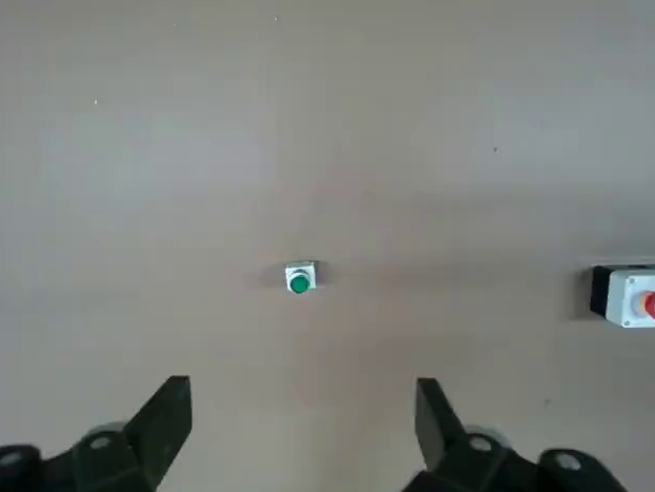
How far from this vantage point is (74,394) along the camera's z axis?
59.4 centimetres

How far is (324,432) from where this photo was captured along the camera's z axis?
614mm

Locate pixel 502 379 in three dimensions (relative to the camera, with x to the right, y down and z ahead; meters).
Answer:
(0.264, 0.201, 0.608)

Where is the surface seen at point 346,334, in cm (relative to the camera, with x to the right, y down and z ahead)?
(2.8, 12.8, 59.0)

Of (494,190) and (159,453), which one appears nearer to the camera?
(159,453)

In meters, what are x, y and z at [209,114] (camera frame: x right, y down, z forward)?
(-0.156, -0.173, 0.538)

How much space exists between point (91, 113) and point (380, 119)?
38.1 cm

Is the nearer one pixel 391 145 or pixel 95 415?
pixel 391 145

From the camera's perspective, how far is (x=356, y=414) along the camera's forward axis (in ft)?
2.002

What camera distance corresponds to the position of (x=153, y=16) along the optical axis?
51.8cm

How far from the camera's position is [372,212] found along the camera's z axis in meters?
0.564

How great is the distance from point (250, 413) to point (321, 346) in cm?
15.1

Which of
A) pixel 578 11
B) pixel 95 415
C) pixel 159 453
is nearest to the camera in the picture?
pixel 159 453

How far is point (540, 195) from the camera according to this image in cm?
56.6

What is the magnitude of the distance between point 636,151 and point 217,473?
2.522ft

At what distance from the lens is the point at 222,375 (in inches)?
23.44

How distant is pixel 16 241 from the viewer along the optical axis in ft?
1.830

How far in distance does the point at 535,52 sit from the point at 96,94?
577 millimetres

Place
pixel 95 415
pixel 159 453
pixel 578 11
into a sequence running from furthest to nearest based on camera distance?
pixel 95 415 → pixel 578 11 → pixel 159 453

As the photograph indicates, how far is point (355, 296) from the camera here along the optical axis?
0.582m

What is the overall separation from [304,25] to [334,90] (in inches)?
3.43

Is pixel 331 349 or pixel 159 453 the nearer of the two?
pixel 159 453

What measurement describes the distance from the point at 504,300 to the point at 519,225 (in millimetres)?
109
